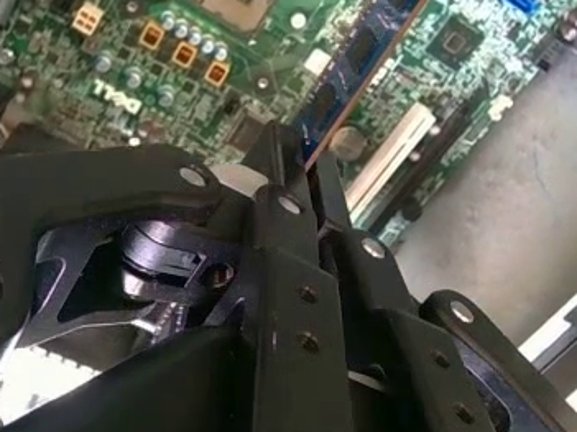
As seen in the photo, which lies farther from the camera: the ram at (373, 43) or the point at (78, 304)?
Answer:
The ram at (373, 43).
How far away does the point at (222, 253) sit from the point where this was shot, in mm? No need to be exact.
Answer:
~114mm.
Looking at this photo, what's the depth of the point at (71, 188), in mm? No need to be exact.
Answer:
~92mm.
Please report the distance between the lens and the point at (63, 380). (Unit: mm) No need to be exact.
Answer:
~225mm.
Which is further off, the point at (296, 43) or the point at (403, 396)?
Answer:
The point at (296, 43).
